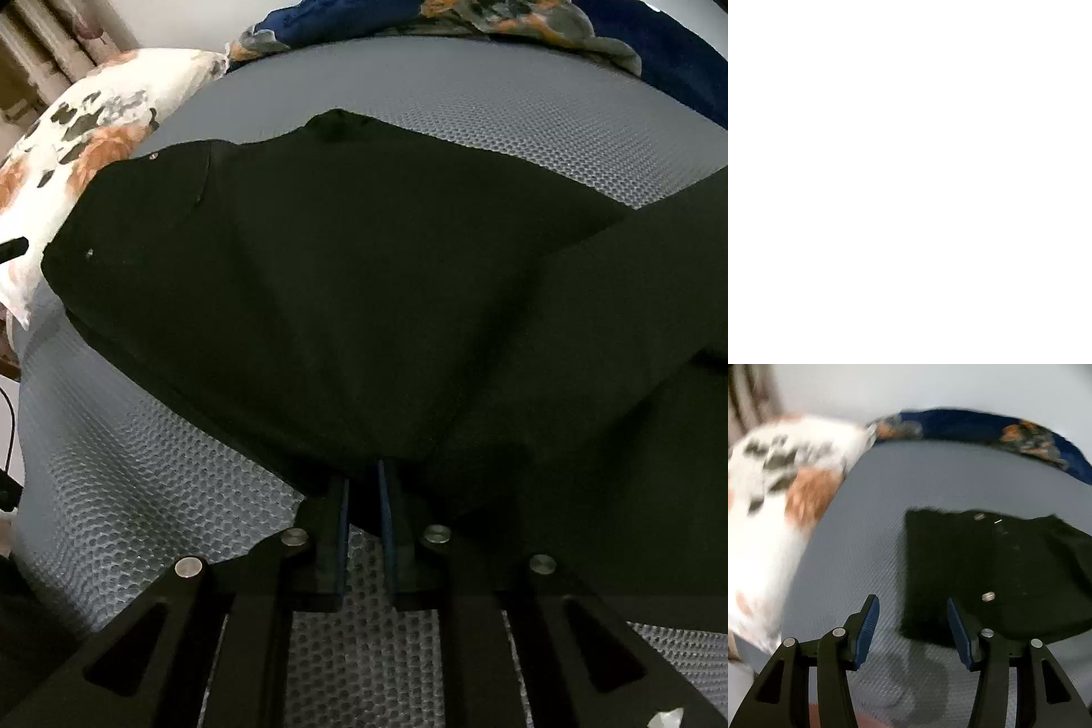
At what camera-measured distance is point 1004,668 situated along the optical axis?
0.05m

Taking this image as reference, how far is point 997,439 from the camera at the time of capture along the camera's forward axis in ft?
1.35

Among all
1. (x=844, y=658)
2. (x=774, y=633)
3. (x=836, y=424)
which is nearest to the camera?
(x=844, y=658)

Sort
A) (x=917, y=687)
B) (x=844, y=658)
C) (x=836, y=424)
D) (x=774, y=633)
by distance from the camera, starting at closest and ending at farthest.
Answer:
(x=844, y=658) → (x=917, y=687) → (x=774, y=633) → (x=836, y=424)

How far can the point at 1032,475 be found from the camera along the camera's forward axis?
0.37 meters

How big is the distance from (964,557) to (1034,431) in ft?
1.74

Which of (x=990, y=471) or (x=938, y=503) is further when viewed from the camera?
(x=990, y=471)

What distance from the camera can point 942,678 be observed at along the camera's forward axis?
154 mm

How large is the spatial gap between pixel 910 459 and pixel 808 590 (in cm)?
37.1

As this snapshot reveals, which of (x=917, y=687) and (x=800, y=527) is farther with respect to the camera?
(x=800, y=527)

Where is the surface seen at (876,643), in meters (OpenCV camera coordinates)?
(-0.040, 0.115, 0.182)

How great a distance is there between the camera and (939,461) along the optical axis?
1.297 ft

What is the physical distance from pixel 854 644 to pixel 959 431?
21.47 inches

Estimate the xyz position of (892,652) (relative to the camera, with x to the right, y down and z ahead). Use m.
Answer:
(-0.021, 0.123, 0.176)

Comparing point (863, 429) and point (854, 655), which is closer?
point (854, 655)

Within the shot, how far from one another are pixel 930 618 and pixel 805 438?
19.39 inches

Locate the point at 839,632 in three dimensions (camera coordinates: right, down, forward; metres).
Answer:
(-0.035, 0.042, 0.073)

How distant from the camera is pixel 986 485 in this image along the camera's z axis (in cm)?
33.6

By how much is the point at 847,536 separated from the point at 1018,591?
269 mm

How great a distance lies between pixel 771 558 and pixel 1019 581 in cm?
36.3

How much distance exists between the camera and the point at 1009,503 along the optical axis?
1.002ft

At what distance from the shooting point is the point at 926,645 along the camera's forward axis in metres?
0.18

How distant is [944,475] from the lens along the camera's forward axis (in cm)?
35.6
